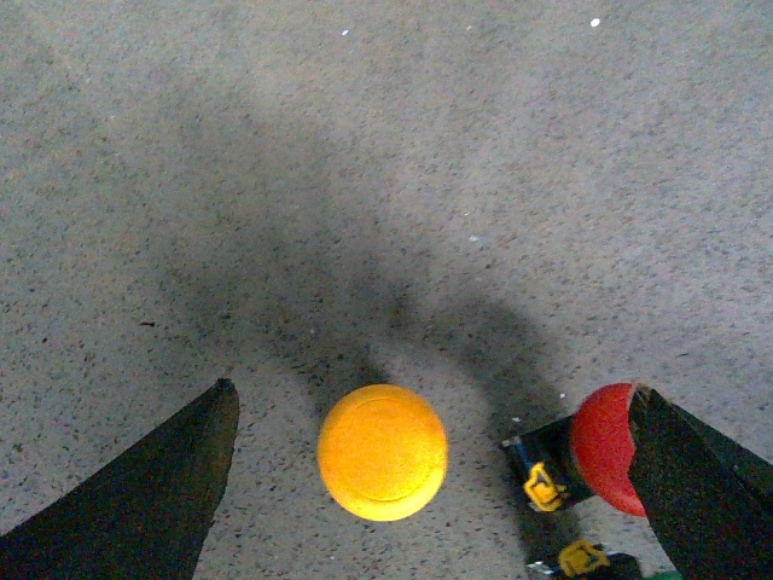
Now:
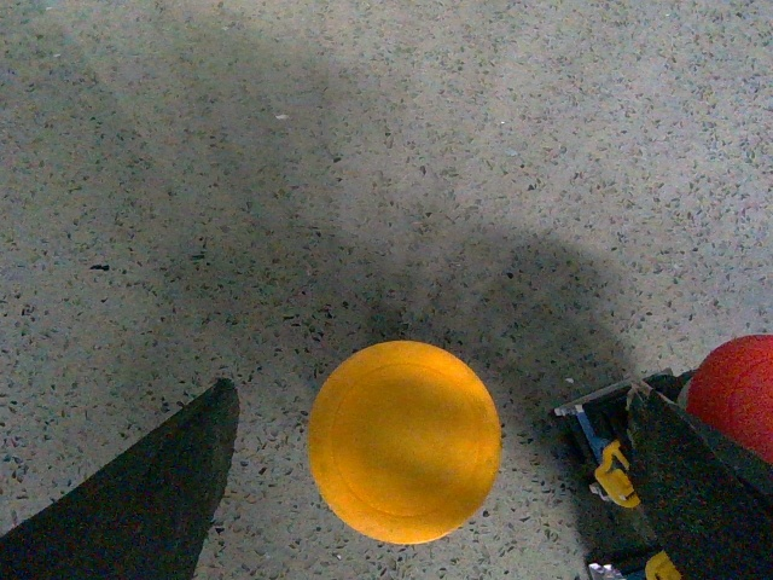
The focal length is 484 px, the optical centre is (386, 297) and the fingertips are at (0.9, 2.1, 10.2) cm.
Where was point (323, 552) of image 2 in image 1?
[319, 554]
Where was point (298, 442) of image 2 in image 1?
[302, 465]
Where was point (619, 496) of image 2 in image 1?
[540, 503]
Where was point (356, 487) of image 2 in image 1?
[350, 481]
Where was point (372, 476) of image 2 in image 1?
[361, 474]
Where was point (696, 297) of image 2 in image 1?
[615, 355]
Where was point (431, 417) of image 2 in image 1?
[400, 437]
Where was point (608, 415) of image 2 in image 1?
[536, 443]
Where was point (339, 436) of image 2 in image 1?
[339, 447]
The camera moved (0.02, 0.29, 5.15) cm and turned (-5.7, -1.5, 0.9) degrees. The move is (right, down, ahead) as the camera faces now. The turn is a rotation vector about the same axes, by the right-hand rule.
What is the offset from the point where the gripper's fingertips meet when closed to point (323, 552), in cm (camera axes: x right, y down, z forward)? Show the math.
Same point in image 1: (319, 554)
Lens distortion: small
Corrected for the turn = (319, 554) rotated by (5.7, 1.5, -0.9) degrees = (338, 495)
Shift in y = 495 - 552 = -57 px
Pixels from centre = 495 - 297 = 198 px
Depth = (focal length * move down - pixels from centre * move ahead) / shift = (484 * 0.29 - 198 * 5.15) / (-57) = (140.36 - 1019.7) / (-57) = -879.34 / (-57) = 15.4 cm
Right of the camera = (x - centre x) * depth / focal length = (323 - 386) * 15.4 / 484 = -2.0 cm
Down from the camera = (y - centre y) * depth / focal length = (552 - 297) * 15.4 / 484 = 8.1 cm
Offset = (right, down, depth) - fingertips = (-2.0, 8.1, 15.4) - (0.9, 2.1, 10.2) = (-2.9, 6.0, 5.2) cm
Is that point where the fingertips would close? no
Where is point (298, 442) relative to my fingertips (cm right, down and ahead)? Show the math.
Same point in image 1: (302, 465)
Lens distortion: small
Corrected for the turn = (302, 465) rotated by (5.7, 1.5, -0.9) degrees = (319, 413)
Shift in y = 413 - 442 = -29 px
Pixels from centre = 413 - 297 = 116 px
Depth = (focal length * move down - pixels from centre * move ahead) / shift = (484 * 0.29 - 116 * 5.15) / (-29) = (140.36 - 597.4) / (-29) = -457.04 / (-29) = 15.8 cm
Right of the camera = (x - centre x) * depth / focal length = (298 - 386) * 15.8 / 484 = -2.9 cm
Down from the camera = (y - centre y) * depth / focal length = (442 - 297) * 15.8 / 484 = 4.7 cm
Offset = (right, down, depth) - fingertips = (-2.9, 4.7, 15.8) - (0.9, 2.1, 10.2) = (-3.8, 2.6, 5.6) cm
Is that point where the fingertips would close? no
